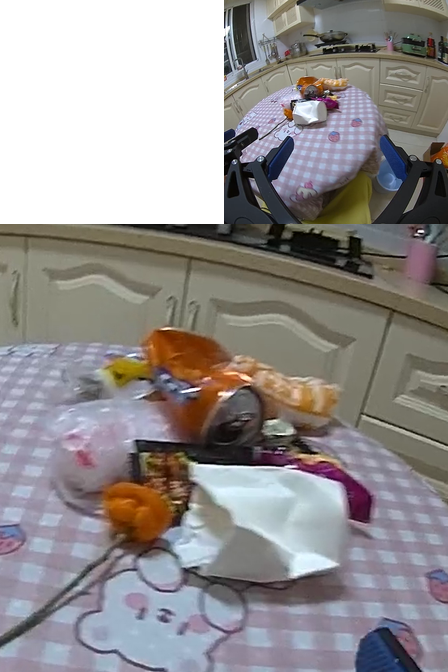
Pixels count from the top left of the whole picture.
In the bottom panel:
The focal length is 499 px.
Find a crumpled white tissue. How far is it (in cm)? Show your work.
Position in the image: (259, 522)
Edge pixels: (182, 518), (348, 531)
Size in the image = sqrt((348 - 182)**2 + (531 - 518)**2) = 167 px
True size ~ 9.4 cm
Distance = focal length * true size / size in the image = 499 * 9.4 / 167 = 28.1 cm
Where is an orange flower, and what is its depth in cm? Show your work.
Position in the image: (138, 513)
Edge pixels: (102, 505), (171, 522)
Size in the image = sqrt((171 - 102)**2 + (522 - 505)**2) = 71 px
True size ~ 4.0 cm
Distance = focal length * true size / size in the image = 499 * 4.0 / 71 = 28.1 cm
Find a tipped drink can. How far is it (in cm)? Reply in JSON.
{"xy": [231, 421], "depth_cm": 32.5}
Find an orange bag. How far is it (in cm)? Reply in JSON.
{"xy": [187, 356], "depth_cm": 36.8}
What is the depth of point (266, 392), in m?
0.399
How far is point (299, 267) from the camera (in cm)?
82.3
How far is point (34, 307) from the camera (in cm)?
110.6
